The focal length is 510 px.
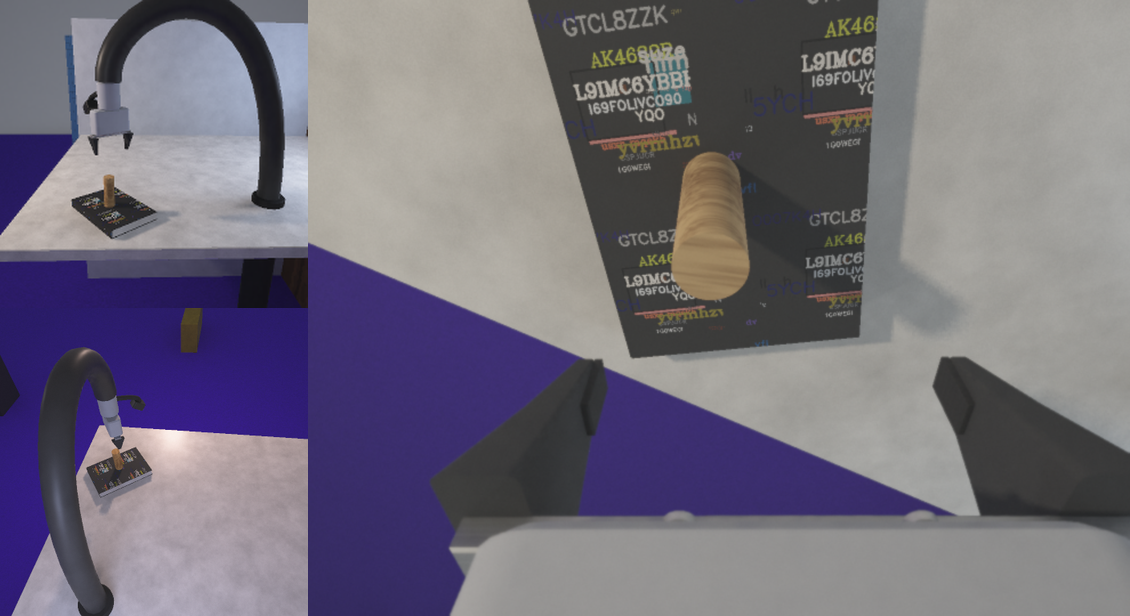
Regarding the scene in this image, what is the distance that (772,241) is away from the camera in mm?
259

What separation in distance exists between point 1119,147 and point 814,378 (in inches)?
8.16

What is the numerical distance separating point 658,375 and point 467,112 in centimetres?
18.9

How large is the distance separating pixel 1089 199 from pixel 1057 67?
0.253ft

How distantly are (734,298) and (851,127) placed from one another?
0.345ft

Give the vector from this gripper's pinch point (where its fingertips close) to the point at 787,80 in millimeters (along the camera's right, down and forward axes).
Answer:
(17, -111, 94)

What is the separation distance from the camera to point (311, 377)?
5.201ft

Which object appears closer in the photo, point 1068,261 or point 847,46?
point 847,46

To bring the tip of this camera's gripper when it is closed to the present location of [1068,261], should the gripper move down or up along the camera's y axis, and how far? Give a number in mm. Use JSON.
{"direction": "up", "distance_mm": 42}

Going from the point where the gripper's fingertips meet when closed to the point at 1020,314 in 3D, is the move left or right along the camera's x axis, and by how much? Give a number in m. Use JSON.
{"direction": "right", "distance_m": 0.174}

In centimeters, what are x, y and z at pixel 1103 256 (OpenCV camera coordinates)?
(21.9, -3.0, 29.1)

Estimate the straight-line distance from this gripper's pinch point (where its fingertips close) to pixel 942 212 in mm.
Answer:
199

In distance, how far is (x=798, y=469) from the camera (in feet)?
6.132

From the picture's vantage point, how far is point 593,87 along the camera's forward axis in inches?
8.51

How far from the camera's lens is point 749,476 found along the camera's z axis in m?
1.890

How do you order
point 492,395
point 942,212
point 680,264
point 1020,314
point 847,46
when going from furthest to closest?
point 492,395, point 1020,314, point 942,212, point 847,46, point 680,264

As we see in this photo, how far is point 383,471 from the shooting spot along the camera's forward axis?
185.9 cm

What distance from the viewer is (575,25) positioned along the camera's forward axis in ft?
0.665

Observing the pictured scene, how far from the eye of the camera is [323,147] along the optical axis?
0.826ft

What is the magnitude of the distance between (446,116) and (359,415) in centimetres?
184.9

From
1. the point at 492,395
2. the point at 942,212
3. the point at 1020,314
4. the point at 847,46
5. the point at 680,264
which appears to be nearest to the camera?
the point at 680,264

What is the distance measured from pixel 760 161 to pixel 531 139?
0.373 feet

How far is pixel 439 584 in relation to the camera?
2.333 metres

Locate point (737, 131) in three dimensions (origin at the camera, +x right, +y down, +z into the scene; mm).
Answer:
(8, -79, 227)

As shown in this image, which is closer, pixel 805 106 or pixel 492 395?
pixel 805 106

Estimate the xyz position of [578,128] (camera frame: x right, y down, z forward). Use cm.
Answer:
(-6.3, -8.0, 22.6)
